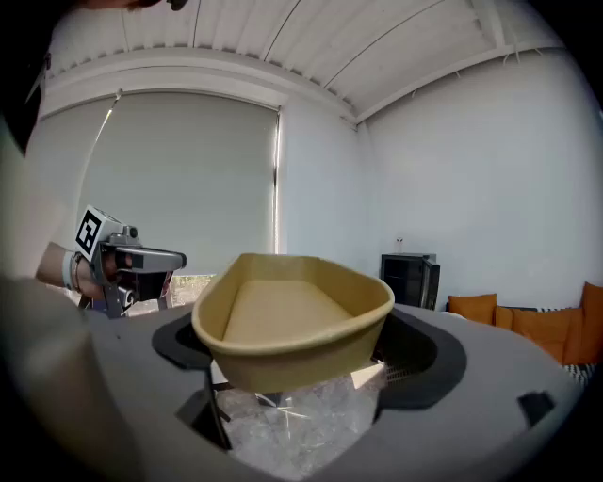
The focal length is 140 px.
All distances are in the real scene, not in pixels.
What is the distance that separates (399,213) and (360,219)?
0.419m

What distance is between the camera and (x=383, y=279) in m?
1.069

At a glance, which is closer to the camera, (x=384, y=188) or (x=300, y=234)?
(x=300, y=234)

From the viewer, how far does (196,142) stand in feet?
2.855

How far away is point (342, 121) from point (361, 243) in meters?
1.532

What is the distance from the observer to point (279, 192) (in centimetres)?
115.0

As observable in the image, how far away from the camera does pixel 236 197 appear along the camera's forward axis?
104.9 centimetres

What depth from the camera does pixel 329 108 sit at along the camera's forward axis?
1.350 metres

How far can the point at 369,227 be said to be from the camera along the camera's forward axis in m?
1.527

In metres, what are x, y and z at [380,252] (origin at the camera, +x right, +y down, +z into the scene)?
(0.850, 0.169, 1.429)

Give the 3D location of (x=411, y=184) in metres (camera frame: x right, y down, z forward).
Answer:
(1.073, -0.513, 1.150)

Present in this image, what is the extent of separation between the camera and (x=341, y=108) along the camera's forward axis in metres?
1.335

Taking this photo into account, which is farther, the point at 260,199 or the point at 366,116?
the point at 366,116

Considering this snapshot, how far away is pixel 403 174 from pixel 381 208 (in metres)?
0.435

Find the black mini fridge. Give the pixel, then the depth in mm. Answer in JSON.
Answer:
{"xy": [411, 278], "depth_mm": 945}

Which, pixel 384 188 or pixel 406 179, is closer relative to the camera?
pixel 406 179

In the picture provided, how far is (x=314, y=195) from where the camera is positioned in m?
1.181

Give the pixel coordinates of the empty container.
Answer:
(292, 316)

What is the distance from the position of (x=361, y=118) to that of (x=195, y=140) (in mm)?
1888
